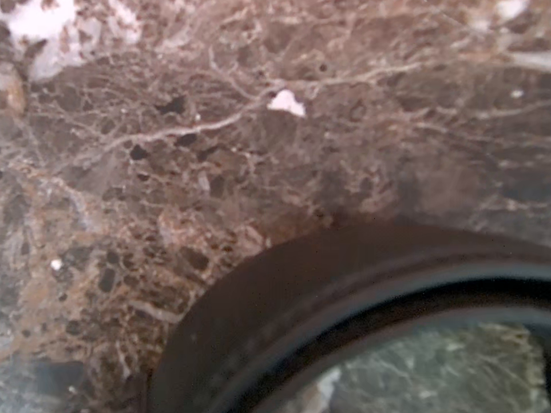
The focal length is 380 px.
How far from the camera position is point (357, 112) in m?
0.104

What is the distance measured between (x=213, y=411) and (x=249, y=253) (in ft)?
0.122

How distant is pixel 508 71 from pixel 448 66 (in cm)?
1.5

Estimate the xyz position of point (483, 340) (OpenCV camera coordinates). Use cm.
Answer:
(4.9, 3.1, 11.7)

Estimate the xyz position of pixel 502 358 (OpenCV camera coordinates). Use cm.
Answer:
(5.3, 3.5, 11.8)

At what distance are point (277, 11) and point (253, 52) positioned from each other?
0.037ft

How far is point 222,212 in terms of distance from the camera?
0.314ft

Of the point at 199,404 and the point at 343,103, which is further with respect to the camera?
the point at 343,103

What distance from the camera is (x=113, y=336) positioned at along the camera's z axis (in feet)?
0.294

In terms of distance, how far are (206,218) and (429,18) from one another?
7.3 centimetres

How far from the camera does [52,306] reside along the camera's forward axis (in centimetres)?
8.5

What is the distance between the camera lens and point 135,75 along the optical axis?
88 millimetres

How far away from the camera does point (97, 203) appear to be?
8.7cm

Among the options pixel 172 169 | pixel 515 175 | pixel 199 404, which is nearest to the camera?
pixel 199 404

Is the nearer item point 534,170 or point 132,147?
point 132,147

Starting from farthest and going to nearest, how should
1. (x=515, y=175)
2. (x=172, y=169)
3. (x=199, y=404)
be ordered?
(x=515, y=175), (x=172, y=169), (x=199, y=404)

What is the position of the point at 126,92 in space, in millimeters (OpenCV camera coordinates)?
(-36, -26, 87)

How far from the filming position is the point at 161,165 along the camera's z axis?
0.297 feet

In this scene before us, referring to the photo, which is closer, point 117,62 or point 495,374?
point 117,62

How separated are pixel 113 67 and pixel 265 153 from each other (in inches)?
1.67

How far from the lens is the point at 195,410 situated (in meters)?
0.070

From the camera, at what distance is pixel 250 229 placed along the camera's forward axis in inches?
3.86

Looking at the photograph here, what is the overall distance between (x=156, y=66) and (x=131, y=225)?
0.122 feet
